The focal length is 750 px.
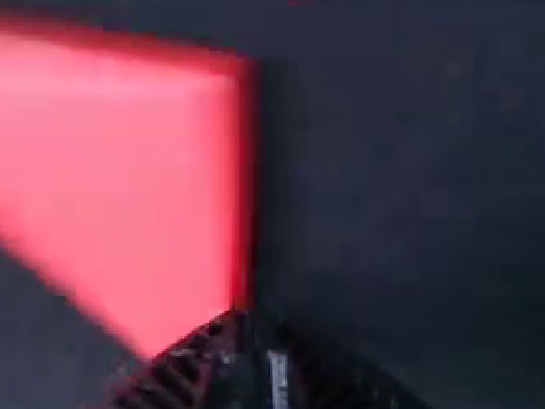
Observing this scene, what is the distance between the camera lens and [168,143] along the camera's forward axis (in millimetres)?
112

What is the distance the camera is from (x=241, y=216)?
0.388 feet

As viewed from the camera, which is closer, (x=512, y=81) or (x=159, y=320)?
(x=512, y=81)

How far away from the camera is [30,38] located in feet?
0.365

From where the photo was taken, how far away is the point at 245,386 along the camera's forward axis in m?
0.121

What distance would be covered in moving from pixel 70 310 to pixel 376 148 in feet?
0.248

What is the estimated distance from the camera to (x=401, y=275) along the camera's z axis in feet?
0.388

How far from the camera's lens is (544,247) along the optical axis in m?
0.107

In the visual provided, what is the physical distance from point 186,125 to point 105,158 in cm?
1.7

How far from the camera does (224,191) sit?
0.114m

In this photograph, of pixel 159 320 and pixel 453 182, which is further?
pixel 159 320

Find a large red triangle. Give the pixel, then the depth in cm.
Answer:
(68,163), 12.1 cm

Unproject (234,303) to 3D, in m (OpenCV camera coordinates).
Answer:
(-0.006, 0.017, 0.127)

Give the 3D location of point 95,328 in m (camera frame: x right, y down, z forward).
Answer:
(-0.035, 0.025, 0.151)

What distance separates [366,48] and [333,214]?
0.028m

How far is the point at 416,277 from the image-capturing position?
0.385 feet

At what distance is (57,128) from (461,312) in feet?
0.228

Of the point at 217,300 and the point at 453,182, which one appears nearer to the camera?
the point at 453,182
